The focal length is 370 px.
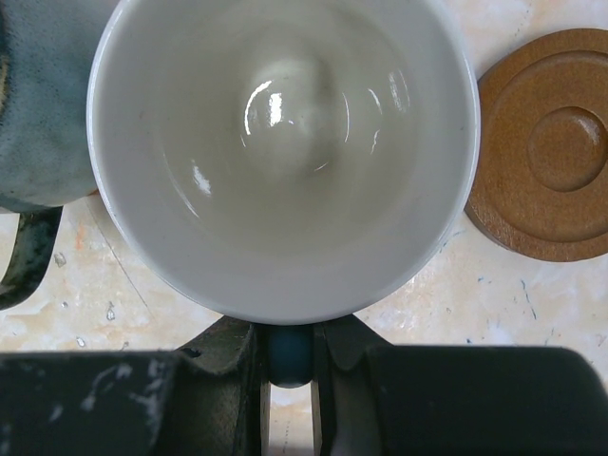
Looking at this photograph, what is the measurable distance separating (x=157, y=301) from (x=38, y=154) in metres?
0.107

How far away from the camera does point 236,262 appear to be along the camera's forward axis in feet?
0.347

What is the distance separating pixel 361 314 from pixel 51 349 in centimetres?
17.2

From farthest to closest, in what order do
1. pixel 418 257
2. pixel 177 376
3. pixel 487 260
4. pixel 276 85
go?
pixel 487 260 > pixel 276 85 > pixel 418 257 > pixel 177 376

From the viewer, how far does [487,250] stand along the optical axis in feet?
0.642

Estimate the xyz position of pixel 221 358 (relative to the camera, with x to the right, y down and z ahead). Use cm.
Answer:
(-1.5, 2.4, 7.0)

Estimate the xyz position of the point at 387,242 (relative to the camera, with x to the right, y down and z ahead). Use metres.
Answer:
(0.023, 0.003, 0.103)

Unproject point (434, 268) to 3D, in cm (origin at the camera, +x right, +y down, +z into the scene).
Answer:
(6.9, 2.0, 19.7)

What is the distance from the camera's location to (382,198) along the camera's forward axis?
11.1 centimetres

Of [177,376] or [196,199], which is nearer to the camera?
[177,376]

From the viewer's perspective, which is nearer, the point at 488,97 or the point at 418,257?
the point at 418,257

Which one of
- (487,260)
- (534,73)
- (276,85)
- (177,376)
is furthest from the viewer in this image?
(487,260)

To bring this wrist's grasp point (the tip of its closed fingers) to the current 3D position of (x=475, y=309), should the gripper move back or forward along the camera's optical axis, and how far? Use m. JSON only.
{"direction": "forward", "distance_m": 0.052}

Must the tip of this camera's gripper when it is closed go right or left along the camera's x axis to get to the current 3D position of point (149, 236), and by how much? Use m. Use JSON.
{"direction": "left", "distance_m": 0.036}

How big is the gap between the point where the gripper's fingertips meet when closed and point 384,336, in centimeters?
8.1

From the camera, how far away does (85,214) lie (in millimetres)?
193

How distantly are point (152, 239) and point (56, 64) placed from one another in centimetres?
6.1

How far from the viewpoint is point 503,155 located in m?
0.179

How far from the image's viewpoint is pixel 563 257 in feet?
0.607

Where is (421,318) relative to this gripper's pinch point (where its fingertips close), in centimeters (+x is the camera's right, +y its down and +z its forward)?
(6.7, 2.7, 5.3)

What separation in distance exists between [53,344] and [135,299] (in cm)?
5.4

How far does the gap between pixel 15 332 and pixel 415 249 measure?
0.221 metres

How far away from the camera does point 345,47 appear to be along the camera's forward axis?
0.112 meters

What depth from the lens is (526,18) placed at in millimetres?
178

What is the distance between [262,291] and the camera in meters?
0.100

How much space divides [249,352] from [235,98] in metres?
0.093

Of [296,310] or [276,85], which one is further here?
[276,85]
